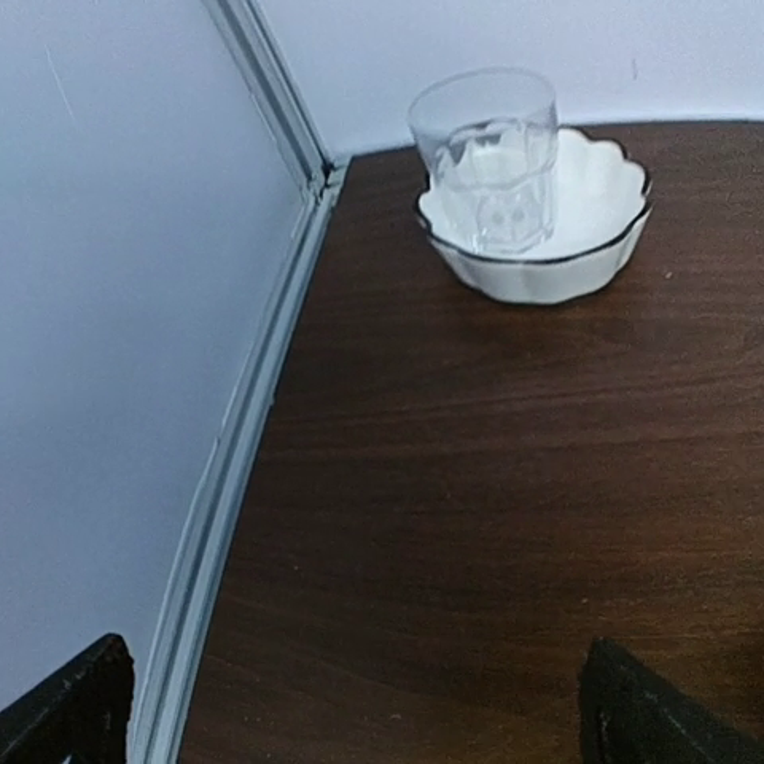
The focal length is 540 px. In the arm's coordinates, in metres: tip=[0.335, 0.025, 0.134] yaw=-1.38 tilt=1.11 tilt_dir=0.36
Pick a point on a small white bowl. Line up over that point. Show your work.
Small white bowl: pixel (604, 206)
Where the gripper would land: (456, 711)
Offset right in the picture: about 0.127 m
Offset up in the picture: about 0.261 m
Picture right, in the arm's axes = (cos(yaw), sin(yaw)) = (cos(-1.38), sin(-1.38)) = (0.190, -0.982)
Picture up, in the arm's axes = (-sin(yaw), cos(yaw)) = (0.982, 0.190)
Move = offset right * picture right + offset up * picture up = 0.127 * (0.190, -0.982) + 0.261 * (0.982, 0.190) = (0.280, -0.075) m
Goal = tip + move = (0.335, 0.025) + (0.280, -0.075) = (0.615, -0.050) m
Length of the move = sqrt(0.280^2 + (-0.075)^2) = 0.290 m
Lined up already (within 0.02 m)? 0.290 >= 0.02, so no
